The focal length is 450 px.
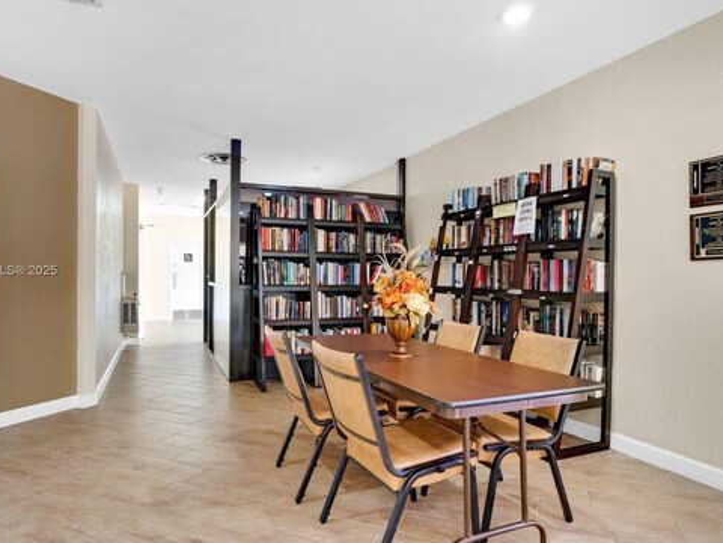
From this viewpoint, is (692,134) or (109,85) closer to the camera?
(692,134)

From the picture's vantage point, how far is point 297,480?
8.81ft

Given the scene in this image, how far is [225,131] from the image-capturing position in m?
4.79

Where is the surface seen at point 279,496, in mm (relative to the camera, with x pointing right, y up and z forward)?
(-453, -1234, 2474)

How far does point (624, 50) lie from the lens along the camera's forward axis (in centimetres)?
314

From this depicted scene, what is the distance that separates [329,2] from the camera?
2.57 m

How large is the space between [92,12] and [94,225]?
6.78ft

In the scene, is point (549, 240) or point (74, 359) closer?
point (549, 240)

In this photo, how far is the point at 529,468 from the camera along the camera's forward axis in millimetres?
2927

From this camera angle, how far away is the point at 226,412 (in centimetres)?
399

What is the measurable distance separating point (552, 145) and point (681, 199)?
3.70 feet

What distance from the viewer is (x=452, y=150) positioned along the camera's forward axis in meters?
4.99

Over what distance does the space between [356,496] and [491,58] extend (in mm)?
2984

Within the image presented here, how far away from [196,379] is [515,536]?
160 inches

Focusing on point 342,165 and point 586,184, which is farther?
point 342,165

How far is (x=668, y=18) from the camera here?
9.11ft

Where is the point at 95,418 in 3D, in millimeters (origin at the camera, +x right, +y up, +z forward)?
(-2244, -1238, 3753)

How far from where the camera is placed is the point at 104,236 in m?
4.92

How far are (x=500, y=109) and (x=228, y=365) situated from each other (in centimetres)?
397

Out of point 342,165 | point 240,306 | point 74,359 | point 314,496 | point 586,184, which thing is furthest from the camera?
point 342,165

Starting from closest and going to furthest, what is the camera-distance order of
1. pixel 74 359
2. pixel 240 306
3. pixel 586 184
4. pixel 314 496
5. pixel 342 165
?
pixel 314 496 < pixel 586 184 < pixel 74 359 < pixel 240 306 < pixel 342 165

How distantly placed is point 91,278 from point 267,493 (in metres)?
2.80

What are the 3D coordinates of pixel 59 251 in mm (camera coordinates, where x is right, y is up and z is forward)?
(-2660, 179, 3907)
